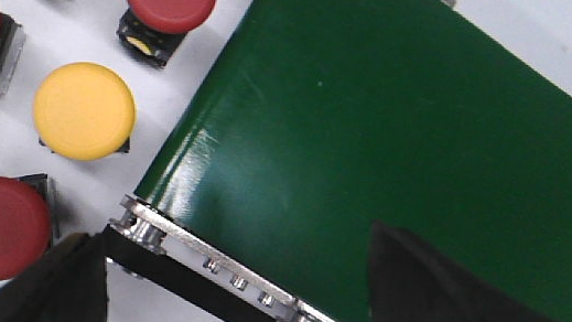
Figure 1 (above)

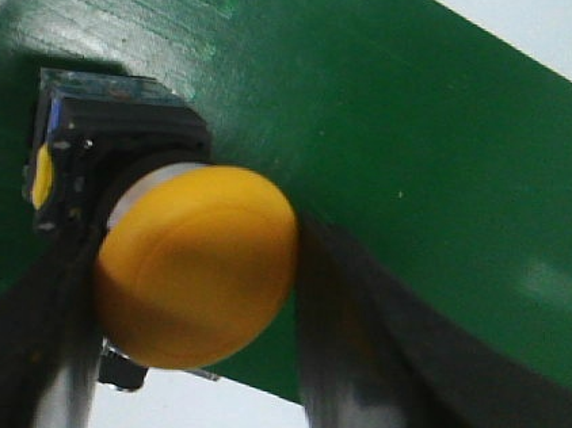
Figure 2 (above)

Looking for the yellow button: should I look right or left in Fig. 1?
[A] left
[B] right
A
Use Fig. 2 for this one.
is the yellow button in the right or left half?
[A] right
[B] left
B
